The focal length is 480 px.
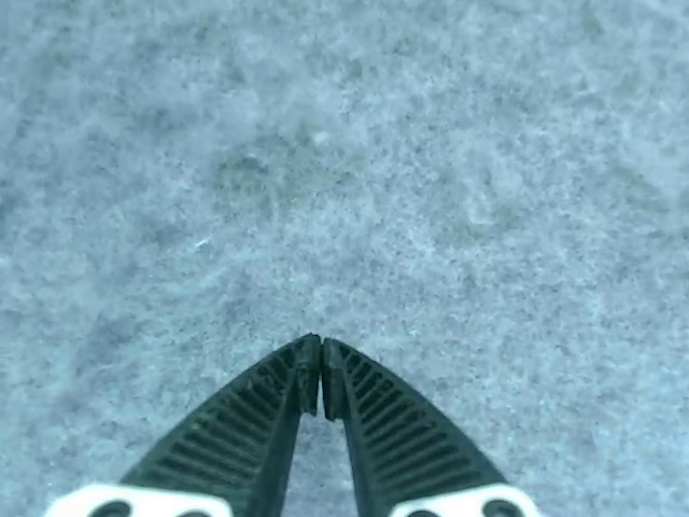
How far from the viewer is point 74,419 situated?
14.0 centimetres

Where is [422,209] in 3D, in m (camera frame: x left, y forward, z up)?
(-0.019, 0.142, 0.015)

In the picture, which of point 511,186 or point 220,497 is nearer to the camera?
point 220,497

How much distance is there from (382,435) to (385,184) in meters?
0.076

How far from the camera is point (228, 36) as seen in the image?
0.154 metres

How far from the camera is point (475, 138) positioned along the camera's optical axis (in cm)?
14.4

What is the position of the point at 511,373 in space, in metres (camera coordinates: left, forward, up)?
(-0.042, 0.133, -0.031)

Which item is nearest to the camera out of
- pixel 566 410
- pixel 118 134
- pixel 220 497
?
pixel 220 497

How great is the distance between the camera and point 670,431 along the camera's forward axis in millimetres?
128

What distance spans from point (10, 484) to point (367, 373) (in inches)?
4.42

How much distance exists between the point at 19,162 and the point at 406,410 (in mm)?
143

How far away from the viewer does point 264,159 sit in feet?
0.484

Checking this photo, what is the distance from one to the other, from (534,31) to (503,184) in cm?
4.9

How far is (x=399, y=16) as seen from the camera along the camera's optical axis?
0.151m

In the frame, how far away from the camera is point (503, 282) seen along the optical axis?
0.450 ft

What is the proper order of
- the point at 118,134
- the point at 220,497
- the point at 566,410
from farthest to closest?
the point at 118,134 → the point at 566,410 → the point at 220,497

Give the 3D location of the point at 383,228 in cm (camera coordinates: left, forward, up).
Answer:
(-0.8, 14.2, 0.9)

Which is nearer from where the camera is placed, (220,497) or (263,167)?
(220,497)

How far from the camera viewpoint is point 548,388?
0.433ft

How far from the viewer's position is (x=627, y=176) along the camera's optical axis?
0.455ft

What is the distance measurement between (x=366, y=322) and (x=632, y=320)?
2.86 inches

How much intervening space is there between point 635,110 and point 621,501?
10.8 centimetres

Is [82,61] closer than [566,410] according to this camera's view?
No
